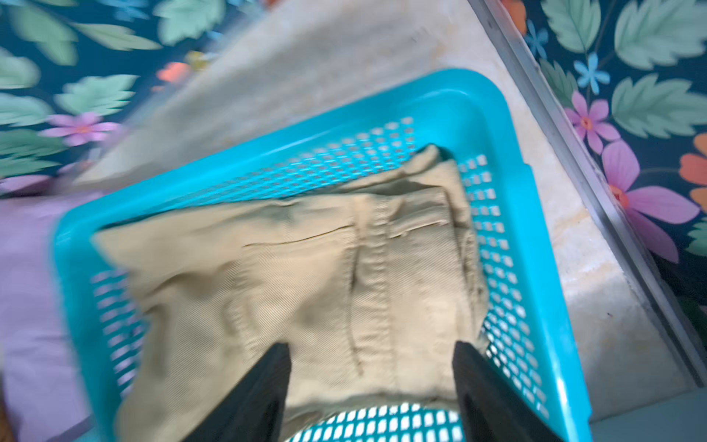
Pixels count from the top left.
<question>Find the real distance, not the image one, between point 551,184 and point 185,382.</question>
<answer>35.4 centimeters</answer>
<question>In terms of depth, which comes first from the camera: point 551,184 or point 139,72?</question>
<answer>point 551,184</answer>
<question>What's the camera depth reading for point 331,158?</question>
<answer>18.6 centimeters</answer>
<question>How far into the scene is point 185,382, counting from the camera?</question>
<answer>19.5 centimeters</answer>
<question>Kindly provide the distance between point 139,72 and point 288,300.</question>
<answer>29.1 centimeters</answer>
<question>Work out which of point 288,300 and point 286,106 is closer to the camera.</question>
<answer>point 288,300</answer>
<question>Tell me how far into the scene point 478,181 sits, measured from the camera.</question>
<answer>17.8 centimeters</answer>
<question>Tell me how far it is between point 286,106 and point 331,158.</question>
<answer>12.9 centimeters</answer>
